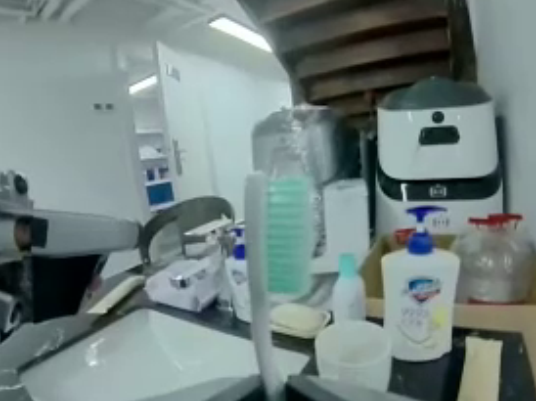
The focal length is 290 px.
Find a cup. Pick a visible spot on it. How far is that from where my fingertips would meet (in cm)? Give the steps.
Where the fingertips would meet: at (260, 366), depth ≈ 10.7 cm
Cup: at (351, 353), depth ≈ 29.5 cm
Ahead = object depth - fingertip depth = 29.5 - 10.7 = 18.8 cm
Right of the fingertips ≈ 8.3 cm
Down from the fingertips ≈ 8.0 cm
Straight-line distance = √(ahead² + right² + down²) = √(18.8² + 8.3² + 8.0²) = 22.1 cm
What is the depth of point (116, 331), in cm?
53.2
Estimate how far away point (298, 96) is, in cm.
239.2
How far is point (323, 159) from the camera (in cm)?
151.0
